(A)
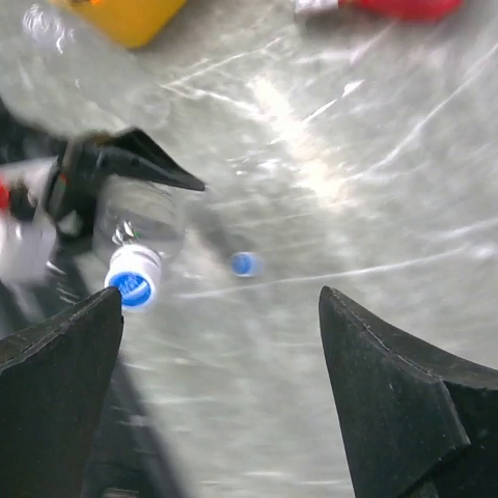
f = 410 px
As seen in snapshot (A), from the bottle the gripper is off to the right.
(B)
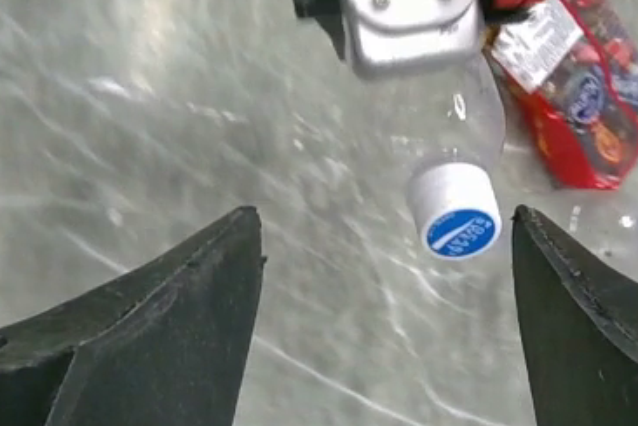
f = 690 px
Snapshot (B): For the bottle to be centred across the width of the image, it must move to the left.
